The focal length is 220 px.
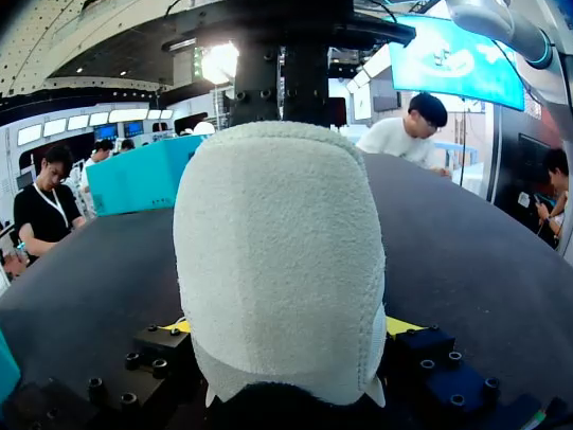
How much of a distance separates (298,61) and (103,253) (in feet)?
1.16

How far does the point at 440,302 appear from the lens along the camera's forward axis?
0.14 m

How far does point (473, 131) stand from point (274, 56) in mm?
3266

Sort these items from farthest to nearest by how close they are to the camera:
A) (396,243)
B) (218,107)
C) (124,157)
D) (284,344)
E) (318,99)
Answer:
(218,107) → (124,157) → (396,243) → (318,99) → (284,344)

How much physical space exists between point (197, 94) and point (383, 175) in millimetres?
7063

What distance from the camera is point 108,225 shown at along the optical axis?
1.210 feet

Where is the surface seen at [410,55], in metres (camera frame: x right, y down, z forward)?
(0.857, -1.161, 1.111)

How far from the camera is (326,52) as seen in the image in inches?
3.86

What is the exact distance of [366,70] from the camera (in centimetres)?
517.8

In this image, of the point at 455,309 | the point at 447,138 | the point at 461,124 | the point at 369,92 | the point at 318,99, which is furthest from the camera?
the point at 369,92

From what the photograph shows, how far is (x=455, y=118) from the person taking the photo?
8.541 feet

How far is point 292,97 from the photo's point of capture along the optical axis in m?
0.10

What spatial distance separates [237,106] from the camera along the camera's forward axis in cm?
10.8

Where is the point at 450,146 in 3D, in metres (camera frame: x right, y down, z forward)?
(1.684, -0.747, 1.791)

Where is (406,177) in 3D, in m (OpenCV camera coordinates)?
(0.305, -0.101, 0.512)

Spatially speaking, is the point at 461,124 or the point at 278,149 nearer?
the point at 278,149

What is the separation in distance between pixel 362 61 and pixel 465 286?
7.14m

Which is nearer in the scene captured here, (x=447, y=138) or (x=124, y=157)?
(x=124, y=157)

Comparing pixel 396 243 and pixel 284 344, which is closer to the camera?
pixel 284 344

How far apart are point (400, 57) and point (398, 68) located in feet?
0.30

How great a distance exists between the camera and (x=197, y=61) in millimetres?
5173

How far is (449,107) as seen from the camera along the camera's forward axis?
2.69 metres

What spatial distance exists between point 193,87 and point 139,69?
1.99m
